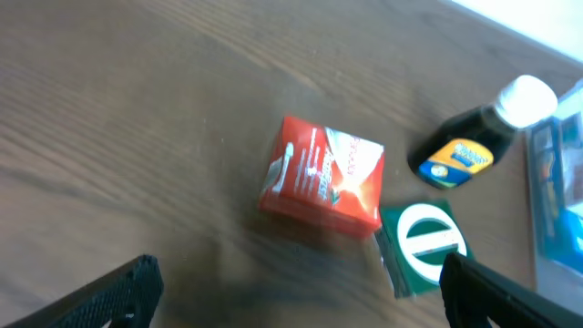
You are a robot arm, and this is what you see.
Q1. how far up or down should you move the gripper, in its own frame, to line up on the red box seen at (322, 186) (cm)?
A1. In the gripper's frame, the vertical correction needed to align with the red box seen at (322, 186) is 3.2 cm down.

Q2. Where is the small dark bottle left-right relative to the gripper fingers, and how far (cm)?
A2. Taken left-right from the claw, the small dark bottle is located 13.5 cm right.

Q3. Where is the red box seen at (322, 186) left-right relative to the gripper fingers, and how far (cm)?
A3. Taken left-right from the claw, the red box is located 2.1 cm right.

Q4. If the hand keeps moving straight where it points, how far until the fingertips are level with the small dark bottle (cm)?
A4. Projected onto the approach axis, the distance from the fingertips to the small dark bottle comes to 14.1 cm.

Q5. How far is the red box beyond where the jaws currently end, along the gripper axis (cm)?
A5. Projected onto the approach axis, the distance from the fingertips to the red box comes to 10.7 cm.

